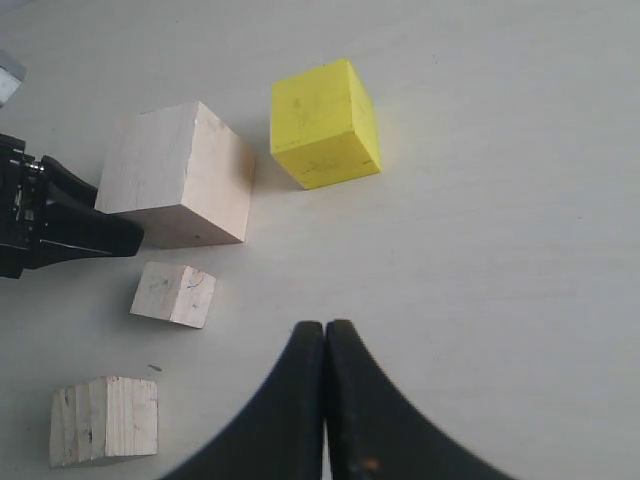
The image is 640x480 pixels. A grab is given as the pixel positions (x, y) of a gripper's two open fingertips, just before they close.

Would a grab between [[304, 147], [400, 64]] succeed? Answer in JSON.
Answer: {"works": false, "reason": "finger_hits_object"}

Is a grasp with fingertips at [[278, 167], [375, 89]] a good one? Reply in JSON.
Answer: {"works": true}

